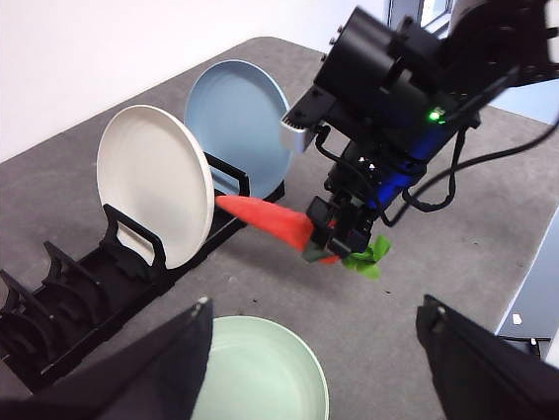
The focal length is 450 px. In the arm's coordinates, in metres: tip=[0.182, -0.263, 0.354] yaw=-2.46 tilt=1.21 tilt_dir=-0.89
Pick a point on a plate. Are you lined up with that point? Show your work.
Plate: pixel (256, 403)
Where the gripper would land, going straight down: below the image
Error right in the image ≈ -0.064 m
Error up in the image ≈ 0.143 m
Image right, in the arm's axes = (cos(yaw), sin(yaw)) = (cos(-2.46), sin(-2.46)) = (-0.777, -0.630)
Image up, in the arm's axes = (-sin(yaw), cos(yaw)) = (0.630, -0.777)
Move = error right · image right + error up · image up = -0.064 · (-0.777, -0.630) + 0.143 · (0.630, -0.777) = (0.140, -0.071) m
Goal = tip + move = (0.182, -0.263) + (0.140, -0.071) = (0.322, -0.334) m
Length of the move = √(0.140² + (-0.071)²) = 0.157 m
Lined up (within 0.02 m)? 0.157 ≥ 0.02, so no
